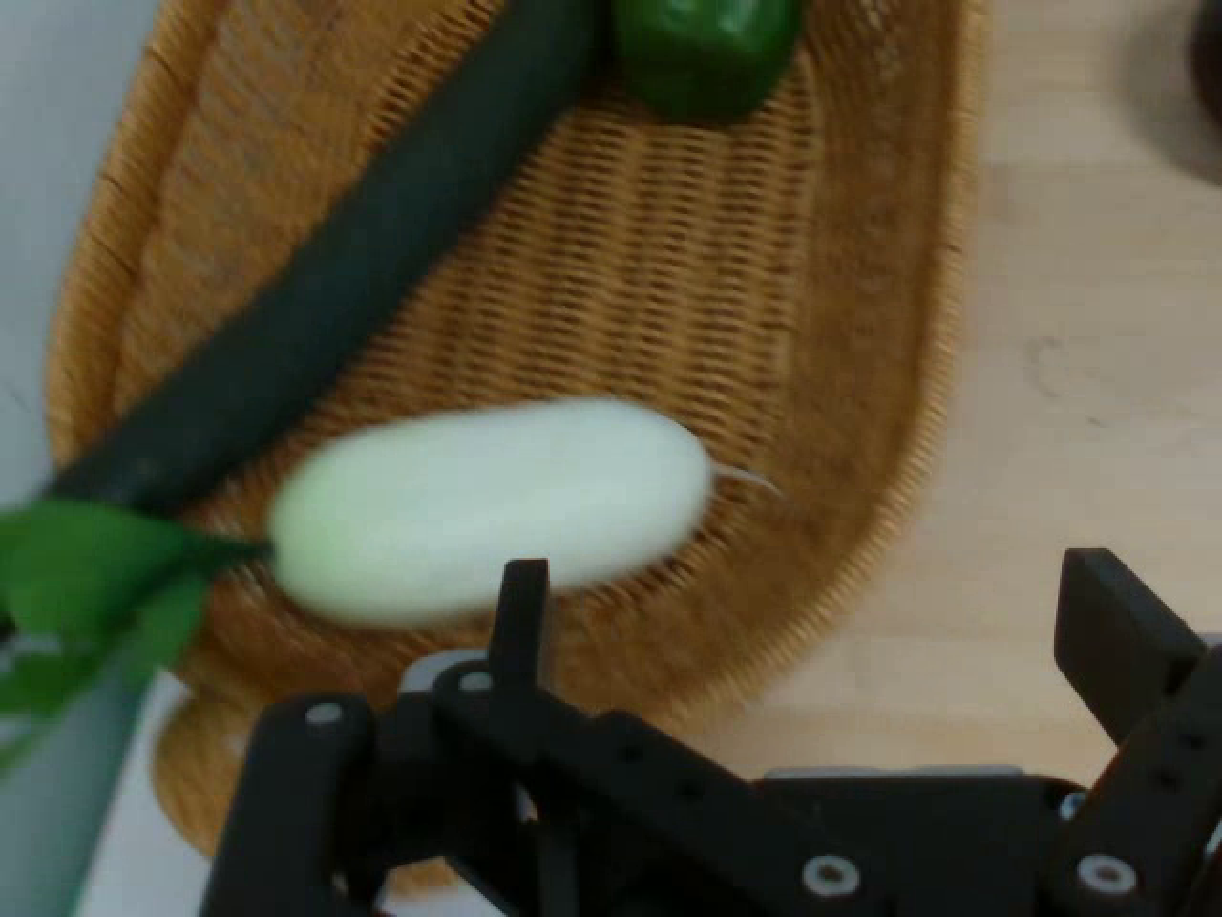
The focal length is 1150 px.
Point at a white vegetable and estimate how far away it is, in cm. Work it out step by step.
Pixel: (487, 505)
Opposite edges: (273, 555), (708, 456)
Apparent size = sqrt((708 - 273)^2 + (555 - 456)^2) = 446 px
Physical size: about 13.1 cm
Distance = focal length * physical size / apparent size = 1150 * 13.1 / 446 = 33.8 cm
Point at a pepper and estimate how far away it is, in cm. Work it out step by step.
Pixel: (705, 42)
Opposite edges: (617, 62), (789, 62)
Apparent size = 789 - 617 = 172 px
Physical size: about 6.0 cm
Distance = focal length * physical size / apparent size = 1150 * 6.0 / 172 = 40.1 cm
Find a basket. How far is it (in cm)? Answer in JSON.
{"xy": [841, 344], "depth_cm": 38.8}
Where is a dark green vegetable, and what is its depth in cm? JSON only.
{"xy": [346, 287], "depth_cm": 36.1}
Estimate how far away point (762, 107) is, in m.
0.430
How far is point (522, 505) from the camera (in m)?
0.325
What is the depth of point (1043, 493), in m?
0.371
